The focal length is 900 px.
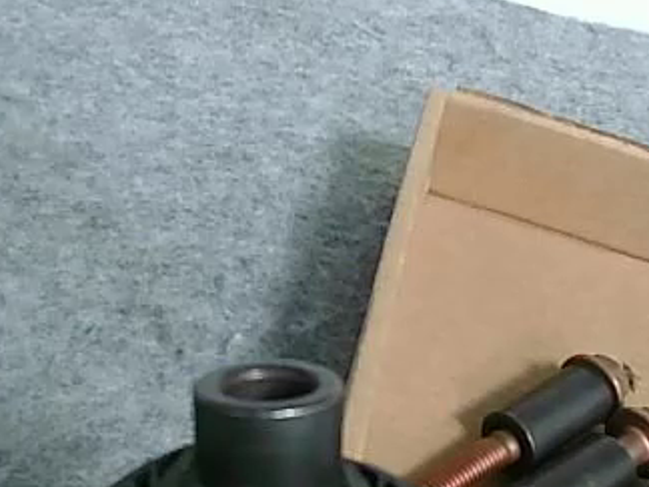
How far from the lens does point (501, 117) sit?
0.291 meters

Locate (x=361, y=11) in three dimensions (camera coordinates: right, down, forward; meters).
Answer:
(0.016, -0.100, 0.399)

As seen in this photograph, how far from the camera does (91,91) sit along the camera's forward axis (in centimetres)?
31.6

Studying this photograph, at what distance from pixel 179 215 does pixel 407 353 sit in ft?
0.272

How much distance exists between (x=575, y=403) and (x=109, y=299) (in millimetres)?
130

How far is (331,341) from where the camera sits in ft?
0.845

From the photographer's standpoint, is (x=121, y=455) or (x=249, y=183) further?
(x=249, y=183)

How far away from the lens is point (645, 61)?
42.3 cm

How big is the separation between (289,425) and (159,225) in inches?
7.30

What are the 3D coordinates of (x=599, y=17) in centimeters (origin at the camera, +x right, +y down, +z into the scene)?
(13.1, -10.8, 44.2)

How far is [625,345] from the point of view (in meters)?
0.282

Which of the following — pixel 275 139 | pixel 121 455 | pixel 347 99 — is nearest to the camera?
pixel 121 455

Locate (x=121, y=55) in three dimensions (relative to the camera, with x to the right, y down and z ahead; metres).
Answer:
(-0.074, -0.068, 0.335)

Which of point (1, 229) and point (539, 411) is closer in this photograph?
point (539, 411)

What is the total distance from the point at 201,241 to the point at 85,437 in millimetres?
78

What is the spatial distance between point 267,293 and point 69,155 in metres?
0.081

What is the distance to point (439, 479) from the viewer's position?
8.54 inches

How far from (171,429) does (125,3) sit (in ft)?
0.656

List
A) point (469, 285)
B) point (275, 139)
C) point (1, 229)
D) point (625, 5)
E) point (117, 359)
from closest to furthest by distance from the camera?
point (117, 359) → point (1, 229) → point (469, 285) → point (275, 139) → point (625, 5)

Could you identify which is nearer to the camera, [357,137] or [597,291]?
[597,291]

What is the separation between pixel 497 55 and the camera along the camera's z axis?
1.304 feet

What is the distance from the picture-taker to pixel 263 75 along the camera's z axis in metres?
0.347

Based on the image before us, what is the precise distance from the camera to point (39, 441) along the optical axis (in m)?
0.214
